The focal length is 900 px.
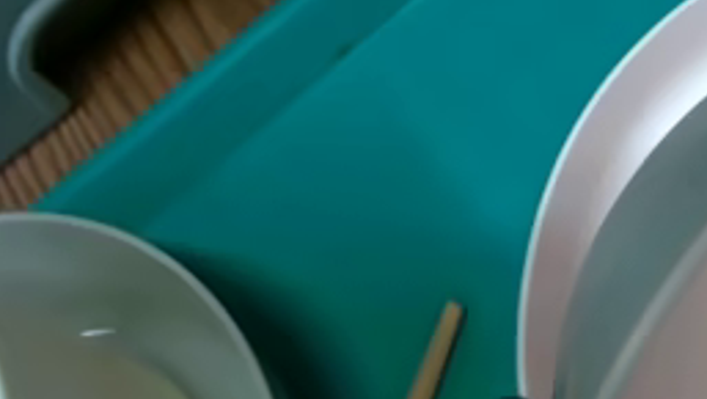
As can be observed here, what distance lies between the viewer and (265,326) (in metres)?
0.223

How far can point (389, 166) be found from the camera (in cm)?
22.4

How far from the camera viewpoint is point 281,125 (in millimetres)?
235

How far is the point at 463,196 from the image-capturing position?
0.216m

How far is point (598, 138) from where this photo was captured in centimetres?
19.0

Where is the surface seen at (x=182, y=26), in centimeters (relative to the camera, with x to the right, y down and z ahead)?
(-4.5, -4.7, 25.2)

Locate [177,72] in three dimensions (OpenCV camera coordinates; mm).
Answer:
(-45, -34, 249)

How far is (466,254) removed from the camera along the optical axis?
213mm

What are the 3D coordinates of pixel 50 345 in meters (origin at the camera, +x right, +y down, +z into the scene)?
(-0.044, 0.022, 0.150)

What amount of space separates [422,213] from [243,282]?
0.151 feet

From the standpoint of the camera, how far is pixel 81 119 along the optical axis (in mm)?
254

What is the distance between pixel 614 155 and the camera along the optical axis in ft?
0.625

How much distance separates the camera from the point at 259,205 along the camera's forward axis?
9.10 inches
